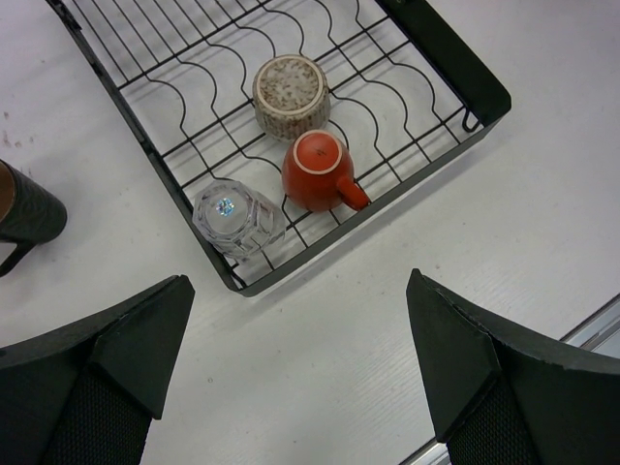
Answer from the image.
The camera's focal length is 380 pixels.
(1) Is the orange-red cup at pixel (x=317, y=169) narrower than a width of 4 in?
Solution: Yes
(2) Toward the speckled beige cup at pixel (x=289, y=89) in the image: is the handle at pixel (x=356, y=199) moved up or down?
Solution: up
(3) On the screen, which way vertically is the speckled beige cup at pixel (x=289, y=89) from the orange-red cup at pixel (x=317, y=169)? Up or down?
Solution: up
